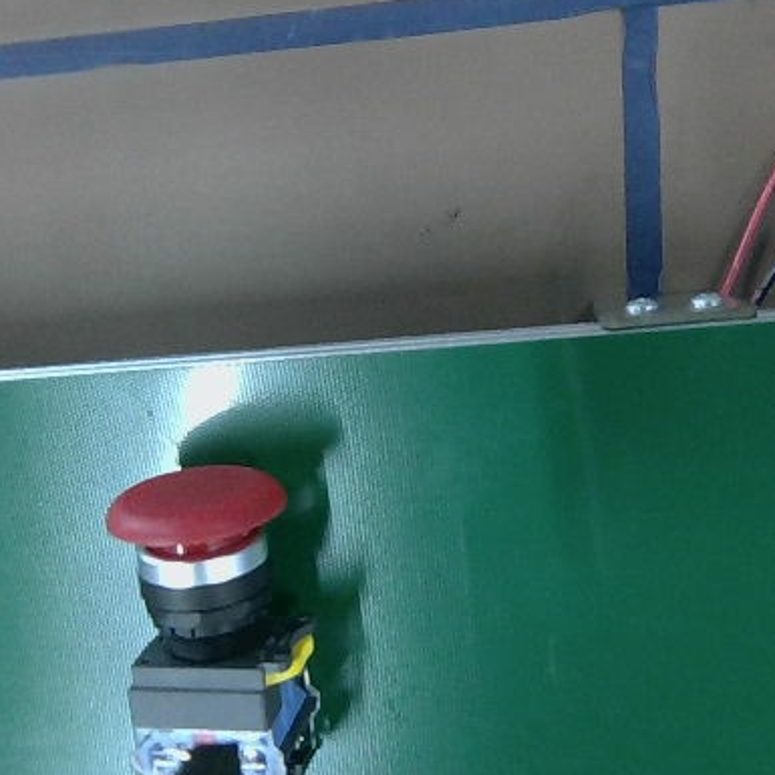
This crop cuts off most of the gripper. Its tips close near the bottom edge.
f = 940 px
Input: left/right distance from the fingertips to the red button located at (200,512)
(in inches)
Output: 2.7 inches to the left.
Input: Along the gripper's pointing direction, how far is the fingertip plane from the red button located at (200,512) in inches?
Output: About 2.0 inches.
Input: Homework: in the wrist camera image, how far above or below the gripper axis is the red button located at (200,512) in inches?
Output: 1.3 inches up.
